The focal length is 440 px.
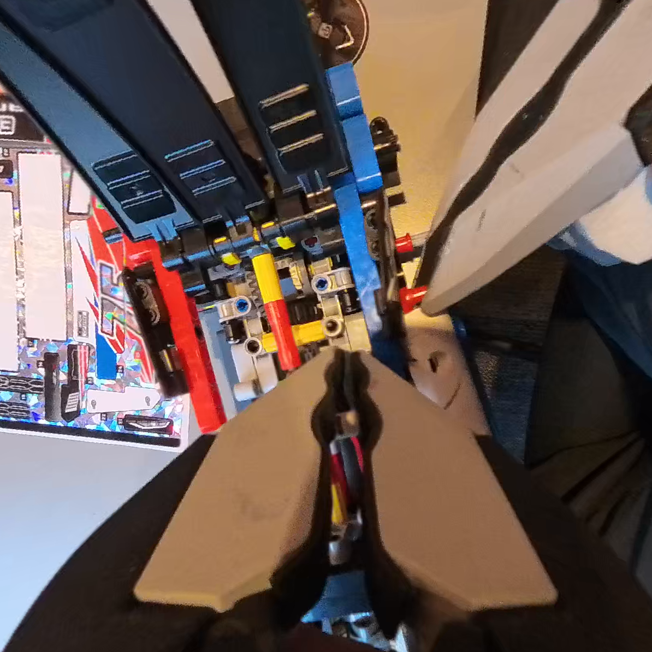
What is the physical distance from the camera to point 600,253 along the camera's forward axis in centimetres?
13.6

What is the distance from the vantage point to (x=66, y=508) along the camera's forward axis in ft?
0.715

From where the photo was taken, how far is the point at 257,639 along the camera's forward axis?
2.25 inches

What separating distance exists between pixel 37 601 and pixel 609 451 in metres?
0.367

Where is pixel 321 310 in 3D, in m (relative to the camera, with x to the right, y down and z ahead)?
(0.000, -0.003, 0.157)

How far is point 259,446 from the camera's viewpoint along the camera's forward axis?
0.090 metres

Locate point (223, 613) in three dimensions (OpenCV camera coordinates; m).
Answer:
(-0.014, 0.042, 0.058)

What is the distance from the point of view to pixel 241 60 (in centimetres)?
11.9

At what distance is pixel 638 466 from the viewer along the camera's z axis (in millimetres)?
299

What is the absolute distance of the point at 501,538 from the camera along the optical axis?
0.066 metres

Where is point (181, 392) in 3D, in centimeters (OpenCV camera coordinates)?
(-5.0, 2.6, 15.6)

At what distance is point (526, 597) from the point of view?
0.057 metres

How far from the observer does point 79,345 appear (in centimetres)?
21.8
